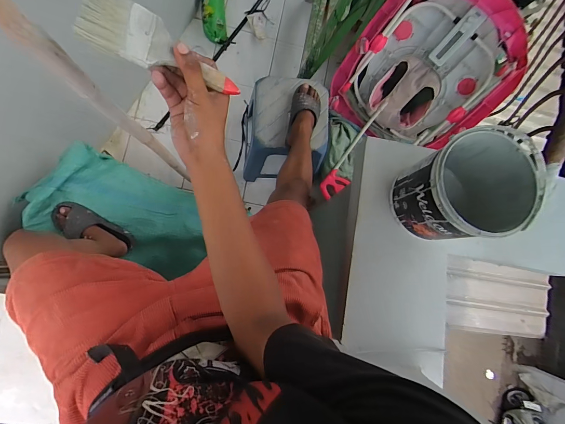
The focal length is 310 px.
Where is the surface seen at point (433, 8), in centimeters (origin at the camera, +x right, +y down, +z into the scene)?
(56.6, -76.5, 116.9)

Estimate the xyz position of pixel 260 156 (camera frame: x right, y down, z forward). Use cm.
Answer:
(-8.8, -22.7, 126.5)

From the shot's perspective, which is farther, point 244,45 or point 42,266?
point 244,45

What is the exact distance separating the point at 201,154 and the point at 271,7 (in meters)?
1.682

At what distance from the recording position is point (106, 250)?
102.3 centimetres

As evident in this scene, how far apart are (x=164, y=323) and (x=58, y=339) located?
0.521 feet

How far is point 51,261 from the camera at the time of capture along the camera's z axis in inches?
20.90

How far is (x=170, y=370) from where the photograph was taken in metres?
0.355

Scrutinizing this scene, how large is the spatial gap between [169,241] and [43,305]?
624 mm

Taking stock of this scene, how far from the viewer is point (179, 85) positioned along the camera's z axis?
0.375 metres

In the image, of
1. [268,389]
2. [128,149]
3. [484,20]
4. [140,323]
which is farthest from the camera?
[128,149]

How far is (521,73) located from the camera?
1097 mm

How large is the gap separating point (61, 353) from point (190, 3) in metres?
1.652

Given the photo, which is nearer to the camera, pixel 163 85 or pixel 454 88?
pixel 163 85

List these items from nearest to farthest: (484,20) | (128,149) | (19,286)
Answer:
(19,286), (484,20), (128,149)

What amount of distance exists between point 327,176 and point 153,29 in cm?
112.3

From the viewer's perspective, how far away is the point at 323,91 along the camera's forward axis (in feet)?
3.891

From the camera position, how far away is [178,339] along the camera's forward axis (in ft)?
1.492

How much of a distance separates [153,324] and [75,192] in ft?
2.629

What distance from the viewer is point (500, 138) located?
0.524 metres

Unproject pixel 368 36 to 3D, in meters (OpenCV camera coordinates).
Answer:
(0.351, -0.716, 1.274)

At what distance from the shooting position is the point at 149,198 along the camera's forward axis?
116.5cm

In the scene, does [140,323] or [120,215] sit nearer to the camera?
[140,323]
